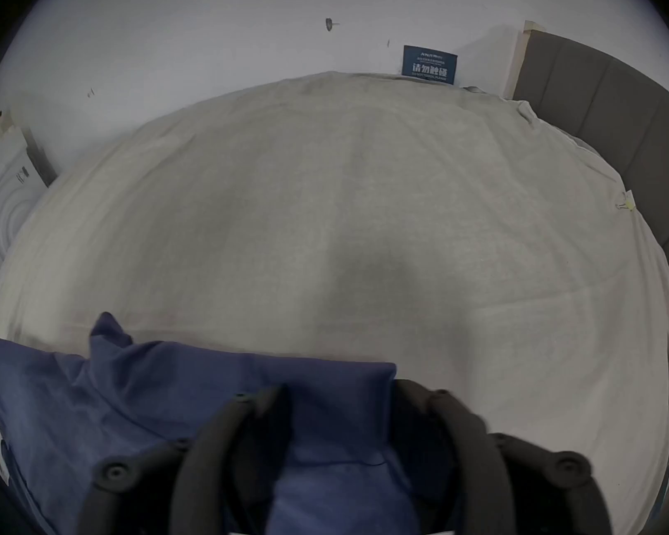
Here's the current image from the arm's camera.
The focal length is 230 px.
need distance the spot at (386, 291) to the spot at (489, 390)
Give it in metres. about 0.084 m
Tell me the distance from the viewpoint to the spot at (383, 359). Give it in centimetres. about 11.3 cm
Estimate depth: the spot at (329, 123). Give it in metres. about 0.267 m
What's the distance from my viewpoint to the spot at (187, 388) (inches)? about 4.3 in
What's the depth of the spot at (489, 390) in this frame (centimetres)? about 9.7 cm
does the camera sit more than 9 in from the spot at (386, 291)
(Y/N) N
